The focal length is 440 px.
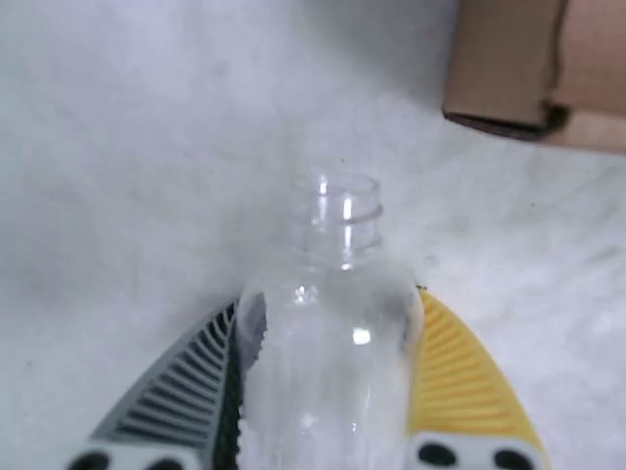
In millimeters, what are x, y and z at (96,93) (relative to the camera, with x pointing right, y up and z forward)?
(-55, 36, 110)

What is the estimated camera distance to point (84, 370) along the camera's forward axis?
5.27 inches

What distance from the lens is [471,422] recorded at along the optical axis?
10.3cm

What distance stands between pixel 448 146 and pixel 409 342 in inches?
2.25

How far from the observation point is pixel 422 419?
0.105 m

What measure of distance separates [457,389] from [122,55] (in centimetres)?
11.8

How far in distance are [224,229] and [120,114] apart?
1.52 inches

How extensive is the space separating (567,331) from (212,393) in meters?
0.100

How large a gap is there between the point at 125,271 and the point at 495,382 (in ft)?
0.341

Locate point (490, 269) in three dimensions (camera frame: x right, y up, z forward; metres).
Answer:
(0.048, -0.009, 0.122)

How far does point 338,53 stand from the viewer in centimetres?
10.7

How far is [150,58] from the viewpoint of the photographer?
0.108m

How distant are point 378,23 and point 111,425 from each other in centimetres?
11.1

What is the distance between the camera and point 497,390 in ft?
0.367

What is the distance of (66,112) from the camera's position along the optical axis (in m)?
0.112

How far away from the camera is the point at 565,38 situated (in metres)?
0.055

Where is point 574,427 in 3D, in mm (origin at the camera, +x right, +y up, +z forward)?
(80, -58, 136)

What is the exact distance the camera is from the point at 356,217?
0.131 metres
